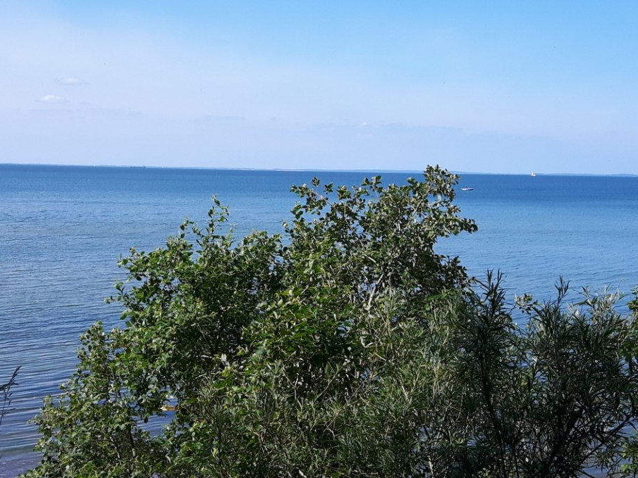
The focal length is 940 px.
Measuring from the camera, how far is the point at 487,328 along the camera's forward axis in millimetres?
6905

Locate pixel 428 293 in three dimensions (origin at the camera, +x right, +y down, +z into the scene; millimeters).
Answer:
(1461, 736, 12677)

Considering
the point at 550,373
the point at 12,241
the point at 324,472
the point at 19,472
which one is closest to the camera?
the point at 550,373

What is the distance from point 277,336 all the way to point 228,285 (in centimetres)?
195

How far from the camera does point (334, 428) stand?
8357 millimetres

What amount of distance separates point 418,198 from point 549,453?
650 cm

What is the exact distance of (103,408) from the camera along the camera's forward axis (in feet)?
36.4

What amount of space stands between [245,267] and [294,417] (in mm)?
3885

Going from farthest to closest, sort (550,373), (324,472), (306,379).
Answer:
(306,379)
(324,472)
(550,373)

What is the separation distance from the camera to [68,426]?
444 inches

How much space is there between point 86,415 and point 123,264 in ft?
6.44

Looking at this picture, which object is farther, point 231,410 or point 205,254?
point 205,254

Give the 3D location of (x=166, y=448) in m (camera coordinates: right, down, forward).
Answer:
(-1.68, 2.31, 10.35)

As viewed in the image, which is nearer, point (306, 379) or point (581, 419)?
point (581, 419)

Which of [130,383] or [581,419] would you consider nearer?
[581,419]

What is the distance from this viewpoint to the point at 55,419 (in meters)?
11.4

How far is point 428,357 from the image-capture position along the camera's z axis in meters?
7.20

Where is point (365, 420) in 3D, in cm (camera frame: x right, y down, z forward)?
(36, 142, 739)

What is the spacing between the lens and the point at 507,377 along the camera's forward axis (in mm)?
7073

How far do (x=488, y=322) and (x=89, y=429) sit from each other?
226 inches

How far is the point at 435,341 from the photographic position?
23.8ft

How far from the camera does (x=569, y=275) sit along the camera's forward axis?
46133 mm

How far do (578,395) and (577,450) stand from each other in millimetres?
435
